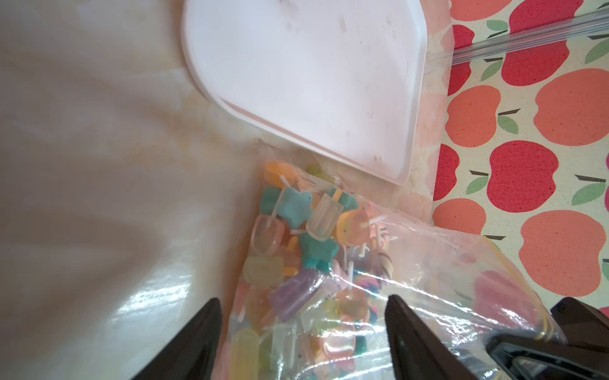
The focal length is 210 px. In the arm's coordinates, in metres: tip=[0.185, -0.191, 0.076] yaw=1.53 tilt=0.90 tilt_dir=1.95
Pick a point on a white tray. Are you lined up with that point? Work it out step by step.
White tray: pixel (311, 67)
Spot straight below the gripper: (225, 260)
Offset right in the image ≈ 0.079 m
Offset up in the image ≈ 0.127 m
Image right, in the arm's axes = (cos(yaw), sin(yaw)) = (cos(1.53), sin(1.53)) = (0.041, 0.999)
Image up, in the arm's axes = (-sin(yaw), cos(yaw)) = (-0.999, 0.041)
Move = offset right × image right + offset up × image up = 0.079 × (0.041, 0.999) + 0.127 × (-0.999, 0.041) = (-0.124, 0.084) m
New position = tip + move = (0.185, -0.191) + (-0.124, 0.084) = (0.061, -0.107) m
Distance to move = √((-0.124)² + 0.084²) = 0.150 m
Lined up (within 0.02 m)? 0.150 ≥ 0.02, so no
